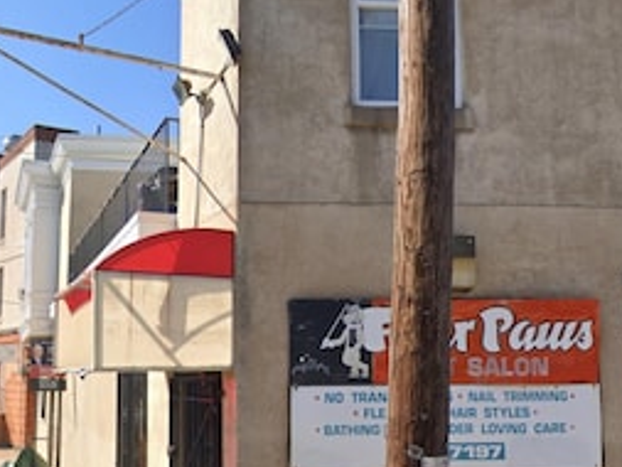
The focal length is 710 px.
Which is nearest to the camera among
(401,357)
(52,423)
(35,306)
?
(401,357)

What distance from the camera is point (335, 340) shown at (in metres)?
4.70

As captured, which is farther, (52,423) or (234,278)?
(52,423)

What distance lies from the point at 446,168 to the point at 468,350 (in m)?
2.08

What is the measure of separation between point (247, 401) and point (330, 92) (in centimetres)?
222

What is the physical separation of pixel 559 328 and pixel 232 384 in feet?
7.47

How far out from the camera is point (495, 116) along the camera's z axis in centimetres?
528

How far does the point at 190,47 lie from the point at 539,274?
11.7 ft

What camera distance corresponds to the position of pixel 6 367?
2348 centimetres

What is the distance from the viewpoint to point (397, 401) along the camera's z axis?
2836mm

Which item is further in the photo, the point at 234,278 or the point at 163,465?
the point at 163,465

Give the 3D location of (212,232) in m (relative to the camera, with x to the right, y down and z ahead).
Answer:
(-0.67, 0.01, 4.79)

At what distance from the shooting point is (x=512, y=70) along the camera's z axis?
17.7ft

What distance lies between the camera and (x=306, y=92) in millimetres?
5133

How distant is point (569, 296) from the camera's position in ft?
16.4

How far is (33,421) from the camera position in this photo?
757 inches

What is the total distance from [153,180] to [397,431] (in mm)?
5216

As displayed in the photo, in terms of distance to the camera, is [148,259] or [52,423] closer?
[148,259]

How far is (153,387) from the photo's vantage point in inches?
269

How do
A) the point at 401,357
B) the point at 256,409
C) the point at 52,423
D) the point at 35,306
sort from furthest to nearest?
the point at 35,306, the point at 52,423, the point at 256,409, the point at 401,357

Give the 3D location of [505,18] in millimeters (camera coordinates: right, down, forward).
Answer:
(1383, -1500, 5499)

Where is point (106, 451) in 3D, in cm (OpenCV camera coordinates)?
(-262, 278, 866)

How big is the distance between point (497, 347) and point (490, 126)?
5.17ft
